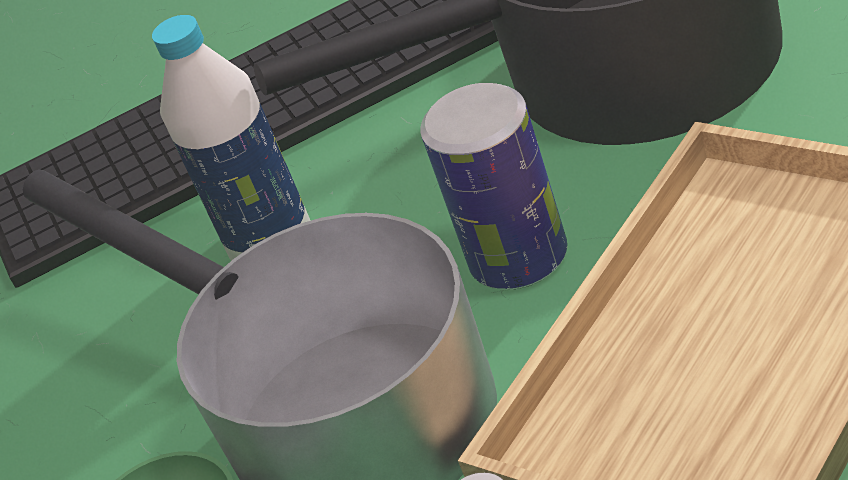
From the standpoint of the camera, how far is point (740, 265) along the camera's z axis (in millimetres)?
1044

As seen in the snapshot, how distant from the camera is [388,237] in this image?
1036mm

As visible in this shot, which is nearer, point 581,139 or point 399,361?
point 399,361

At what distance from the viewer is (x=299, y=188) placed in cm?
123.0

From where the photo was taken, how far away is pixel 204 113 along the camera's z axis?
1.093 meters

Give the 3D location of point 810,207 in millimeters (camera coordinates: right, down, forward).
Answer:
(240, -20, 1064)

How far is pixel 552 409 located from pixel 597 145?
242 mm

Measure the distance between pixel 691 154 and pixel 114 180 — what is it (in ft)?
1.431

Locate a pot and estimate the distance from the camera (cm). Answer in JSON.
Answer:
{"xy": [318, 343], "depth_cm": 109.5}

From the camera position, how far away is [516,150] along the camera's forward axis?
1021 mm

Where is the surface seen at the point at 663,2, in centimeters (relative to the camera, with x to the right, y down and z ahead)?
(15.2, -15.1, 108.5)

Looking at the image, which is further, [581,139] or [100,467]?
[581,139]

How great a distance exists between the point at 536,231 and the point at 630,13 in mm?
154

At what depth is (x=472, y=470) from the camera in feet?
3.140

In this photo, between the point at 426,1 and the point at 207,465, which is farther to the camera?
the point at 426,1

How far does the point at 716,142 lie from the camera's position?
111.1cm

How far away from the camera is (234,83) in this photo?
1102 mm

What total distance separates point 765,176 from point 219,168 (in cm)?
35.3
